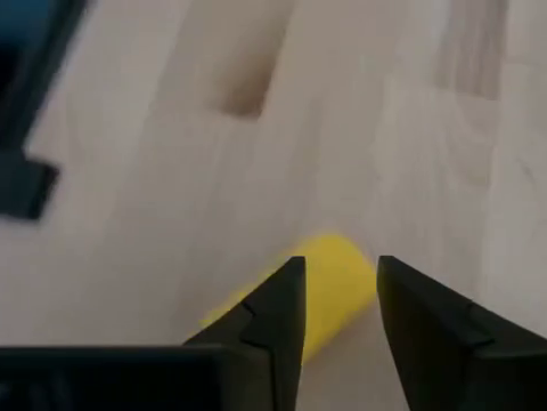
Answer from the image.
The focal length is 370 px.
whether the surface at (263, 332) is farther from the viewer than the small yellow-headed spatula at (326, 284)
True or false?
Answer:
False
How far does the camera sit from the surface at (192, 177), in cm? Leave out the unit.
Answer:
15.2
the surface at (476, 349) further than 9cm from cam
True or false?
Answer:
False
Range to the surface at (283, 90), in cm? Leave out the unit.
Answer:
15.7
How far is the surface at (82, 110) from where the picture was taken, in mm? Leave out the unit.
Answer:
164
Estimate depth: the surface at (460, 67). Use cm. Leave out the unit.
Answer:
15.1
